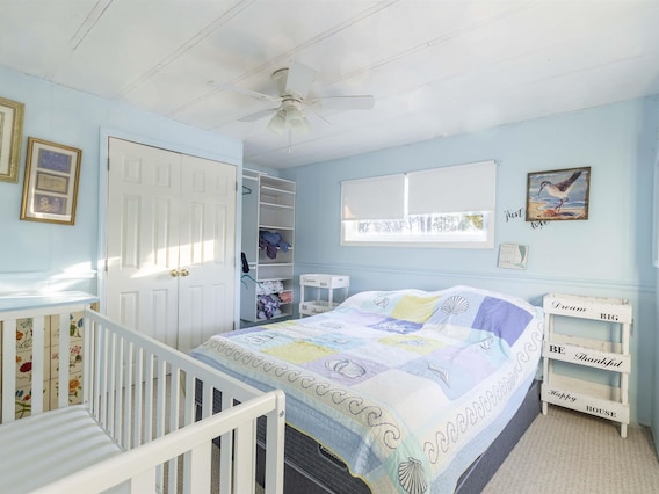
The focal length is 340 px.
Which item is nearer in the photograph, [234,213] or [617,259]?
[617,259]

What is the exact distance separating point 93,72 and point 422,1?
2052 mm

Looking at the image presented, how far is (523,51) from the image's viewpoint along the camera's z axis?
191cm

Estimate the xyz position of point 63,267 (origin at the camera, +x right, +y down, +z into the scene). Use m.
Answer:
(-1.94, 0.15, 2.36)

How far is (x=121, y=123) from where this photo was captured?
104 inches

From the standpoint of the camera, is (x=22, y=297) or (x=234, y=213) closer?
(x=22, y=297)

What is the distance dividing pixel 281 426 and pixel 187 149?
2.85 m

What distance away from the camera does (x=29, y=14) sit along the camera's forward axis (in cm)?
158

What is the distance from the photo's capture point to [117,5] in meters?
1.53

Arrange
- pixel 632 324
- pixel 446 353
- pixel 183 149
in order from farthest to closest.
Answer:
pixel 183 149 > pixel 632 324 > pixel 446 353

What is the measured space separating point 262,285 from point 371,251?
1389 millimetres

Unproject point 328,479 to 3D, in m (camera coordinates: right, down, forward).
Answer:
(-0.01, 0.92, 1.34)

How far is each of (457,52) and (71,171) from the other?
269 cm

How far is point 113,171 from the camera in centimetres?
261

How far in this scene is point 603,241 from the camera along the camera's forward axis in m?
2.57

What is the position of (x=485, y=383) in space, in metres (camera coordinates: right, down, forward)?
(0.79, 0.70, 1.76)

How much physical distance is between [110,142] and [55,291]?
1.20m

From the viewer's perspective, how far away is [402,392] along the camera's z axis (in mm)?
1446

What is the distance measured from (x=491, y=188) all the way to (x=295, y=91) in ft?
6.44

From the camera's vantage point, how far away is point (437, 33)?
174 cm

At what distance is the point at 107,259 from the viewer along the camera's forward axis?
8.47ft

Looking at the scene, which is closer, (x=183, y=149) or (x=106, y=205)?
(x=106, y=205)

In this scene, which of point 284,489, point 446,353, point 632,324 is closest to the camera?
point 284,489
